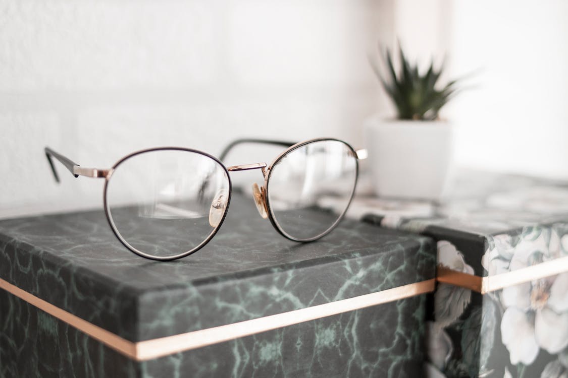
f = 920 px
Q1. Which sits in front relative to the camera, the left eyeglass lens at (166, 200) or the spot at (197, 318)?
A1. the spot at (197, 318)

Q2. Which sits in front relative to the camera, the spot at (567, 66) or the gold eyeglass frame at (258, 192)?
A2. the gold eyeglass frame at (258, 192)

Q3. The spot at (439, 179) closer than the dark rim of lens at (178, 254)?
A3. no

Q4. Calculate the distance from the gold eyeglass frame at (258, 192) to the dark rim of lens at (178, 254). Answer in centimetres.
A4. about 4.7 cm

